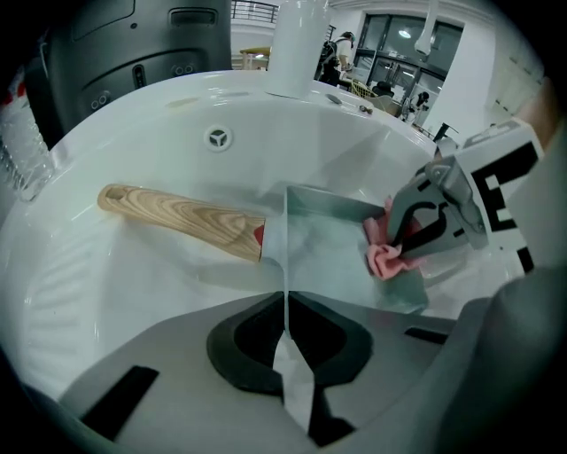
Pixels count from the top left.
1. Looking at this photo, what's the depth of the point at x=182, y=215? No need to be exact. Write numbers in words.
Three inches.
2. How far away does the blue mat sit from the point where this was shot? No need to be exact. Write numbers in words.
Not in the image.
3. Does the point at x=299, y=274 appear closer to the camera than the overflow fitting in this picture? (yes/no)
No.
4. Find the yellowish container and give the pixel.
Not visible.
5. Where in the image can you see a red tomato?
Not in this picture.
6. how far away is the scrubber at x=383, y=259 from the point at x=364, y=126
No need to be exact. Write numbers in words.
Eight inches.
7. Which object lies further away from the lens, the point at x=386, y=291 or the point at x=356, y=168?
The point at x=356, y=168.
